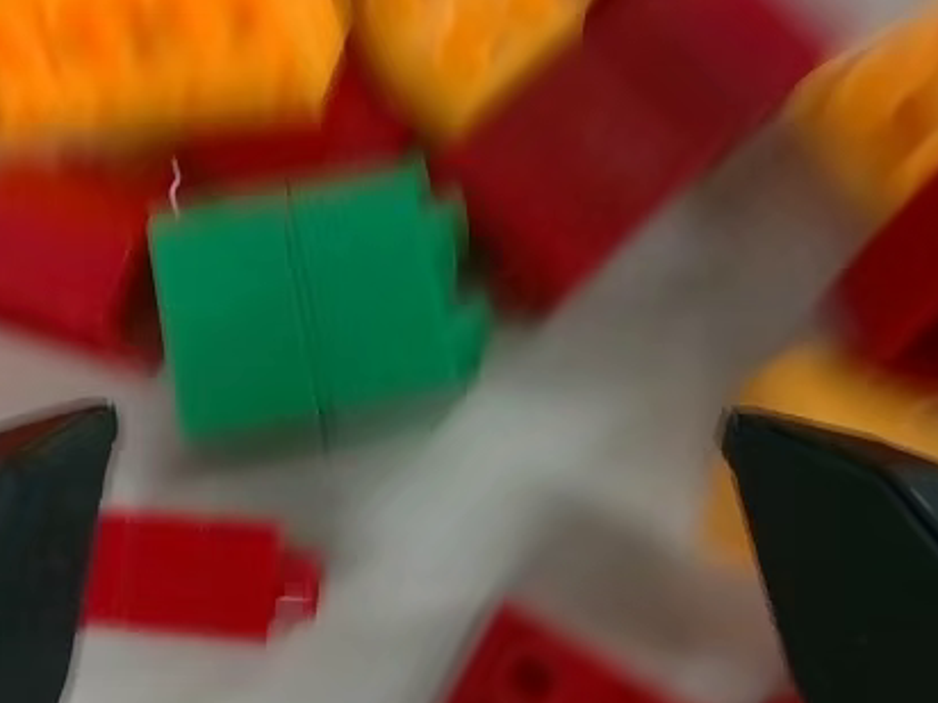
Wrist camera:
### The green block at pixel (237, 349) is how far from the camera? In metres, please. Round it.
0.12 metres

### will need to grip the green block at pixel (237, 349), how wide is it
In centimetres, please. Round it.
2 centimetres

